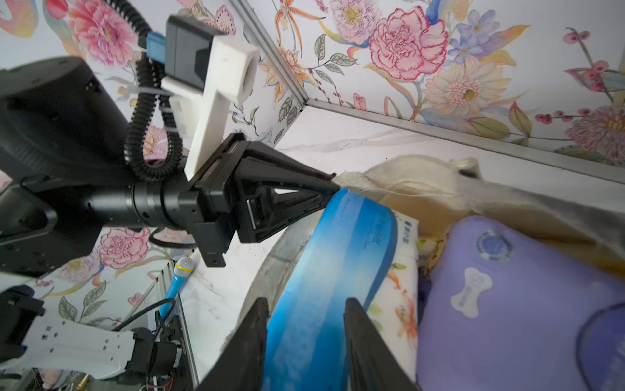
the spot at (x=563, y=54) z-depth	26.6 cm
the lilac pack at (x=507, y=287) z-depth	10.3 cm
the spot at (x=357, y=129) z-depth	58.6 cm
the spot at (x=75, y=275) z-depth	64.4 cm
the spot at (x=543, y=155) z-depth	34.7 cm
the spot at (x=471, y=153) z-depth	40.1 cm
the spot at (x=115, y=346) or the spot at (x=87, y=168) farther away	The spot at (x=115, y=346)
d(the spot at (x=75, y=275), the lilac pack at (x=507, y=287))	96.6 cm
